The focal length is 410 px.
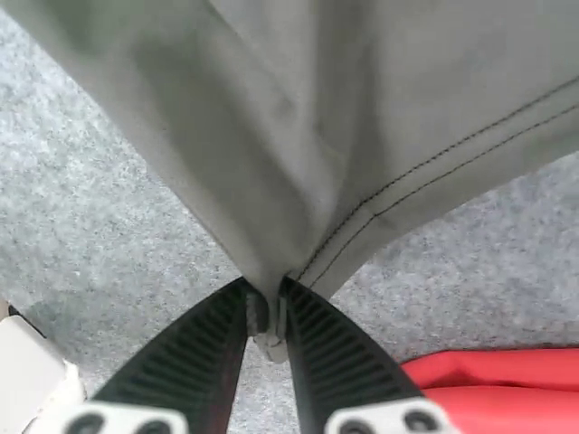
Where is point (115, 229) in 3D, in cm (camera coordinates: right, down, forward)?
(-8.5, 0.5, 18.8)

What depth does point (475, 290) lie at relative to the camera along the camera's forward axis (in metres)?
0.178

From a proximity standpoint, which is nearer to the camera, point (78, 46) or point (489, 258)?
point (78, 46)

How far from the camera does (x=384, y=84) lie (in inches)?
5.41

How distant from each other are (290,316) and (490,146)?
89 mm

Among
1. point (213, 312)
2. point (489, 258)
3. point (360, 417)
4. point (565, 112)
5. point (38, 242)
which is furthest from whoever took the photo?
point (38, 242)

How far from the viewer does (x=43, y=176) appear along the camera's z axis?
181mm

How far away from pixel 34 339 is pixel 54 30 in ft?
0.532

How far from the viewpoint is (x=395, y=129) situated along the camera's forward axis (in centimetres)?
14.4

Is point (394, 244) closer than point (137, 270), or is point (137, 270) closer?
point (394, 244)

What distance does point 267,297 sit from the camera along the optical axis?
13.1cm

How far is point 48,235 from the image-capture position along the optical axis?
194 millimetres

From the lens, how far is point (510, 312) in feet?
0.592

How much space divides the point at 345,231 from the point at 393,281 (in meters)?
0.042

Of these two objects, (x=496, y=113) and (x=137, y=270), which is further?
(x=137, y=270)

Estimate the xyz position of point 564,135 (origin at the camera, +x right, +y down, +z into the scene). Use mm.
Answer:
(88, -27, 136)

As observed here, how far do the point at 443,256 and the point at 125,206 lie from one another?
0.140 meters

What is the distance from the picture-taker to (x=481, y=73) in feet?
0.432

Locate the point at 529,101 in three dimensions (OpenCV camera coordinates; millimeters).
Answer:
(75, -38, 133)

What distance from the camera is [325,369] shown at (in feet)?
0.301

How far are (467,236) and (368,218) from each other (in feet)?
0.140

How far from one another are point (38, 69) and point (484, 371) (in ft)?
0.746

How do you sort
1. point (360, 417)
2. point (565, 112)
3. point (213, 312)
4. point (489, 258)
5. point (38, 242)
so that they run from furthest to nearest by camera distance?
1. point (38, 242)
2. point (489, 258)
3. point (565, 112)
4. point (213, 312)
5. point (360, 417)
